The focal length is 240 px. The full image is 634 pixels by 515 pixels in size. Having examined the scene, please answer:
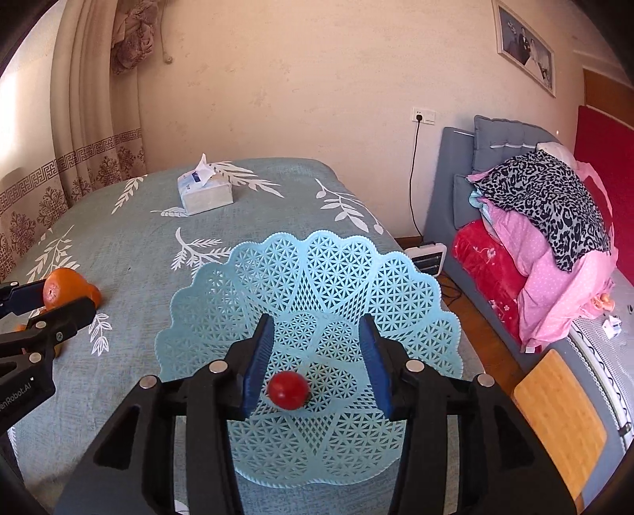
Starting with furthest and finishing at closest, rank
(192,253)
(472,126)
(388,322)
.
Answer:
(472,126), (192,253), (388,322)

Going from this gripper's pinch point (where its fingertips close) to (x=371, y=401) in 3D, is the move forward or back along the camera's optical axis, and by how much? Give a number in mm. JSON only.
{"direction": "forward", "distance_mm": 25}

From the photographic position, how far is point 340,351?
0.193 metres

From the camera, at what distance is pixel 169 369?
0.131 meters

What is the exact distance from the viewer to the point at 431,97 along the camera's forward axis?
42.33 inches

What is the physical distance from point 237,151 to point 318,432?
1221 mm

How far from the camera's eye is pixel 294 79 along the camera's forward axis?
942 mm

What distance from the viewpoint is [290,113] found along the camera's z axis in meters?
1.038

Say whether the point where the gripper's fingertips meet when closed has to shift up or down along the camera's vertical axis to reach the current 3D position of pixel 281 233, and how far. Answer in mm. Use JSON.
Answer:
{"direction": "up", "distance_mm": 63}

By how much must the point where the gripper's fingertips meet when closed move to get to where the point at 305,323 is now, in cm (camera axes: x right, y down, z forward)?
(-0.9, 2.2, 9.0)

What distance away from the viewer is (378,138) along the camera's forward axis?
1193 millimetres

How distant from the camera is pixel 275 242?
0.237 meters

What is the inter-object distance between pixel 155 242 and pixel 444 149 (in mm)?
1540

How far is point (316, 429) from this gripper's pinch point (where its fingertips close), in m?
0.080

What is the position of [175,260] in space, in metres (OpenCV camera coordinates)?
(-0.188, 0.001, 0.293)

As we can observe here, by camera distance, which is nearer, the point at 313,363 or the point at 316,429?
the point at 316,429

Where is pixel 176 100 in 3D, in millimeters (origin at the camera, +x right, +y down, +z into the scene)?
(-670, -776, 859)

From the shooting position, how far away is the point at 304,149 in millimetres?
1159

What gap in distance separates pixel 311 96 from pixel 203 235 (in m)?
1.033

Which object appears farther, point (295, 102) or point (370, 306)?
point (295, 102)

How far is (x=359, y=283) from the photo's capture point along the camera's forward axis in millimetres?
230

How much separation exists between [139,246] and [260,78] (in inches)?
40.63

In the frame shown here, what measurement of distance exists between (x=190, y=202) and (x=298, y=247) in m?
0.257

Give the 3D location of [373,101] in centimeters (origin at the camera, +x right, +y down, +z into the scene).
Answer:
(31.7, -83.9, 106.7)

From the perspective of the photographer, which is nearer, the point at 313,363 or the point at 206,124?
the point at 313,363

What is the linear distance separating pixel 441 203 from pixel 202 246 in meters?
1.464

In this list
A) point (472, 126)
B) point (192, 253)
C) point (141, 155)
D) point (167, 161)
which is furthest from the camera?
point (472, 126)
